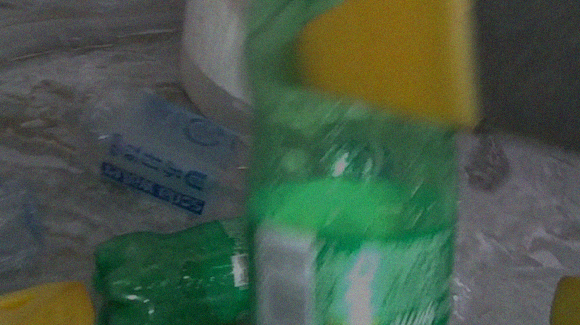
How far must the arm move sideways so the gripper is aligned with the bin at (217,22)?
left by 0.076 meters
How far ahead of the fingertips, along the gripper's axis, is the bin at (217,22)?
0.284 meters
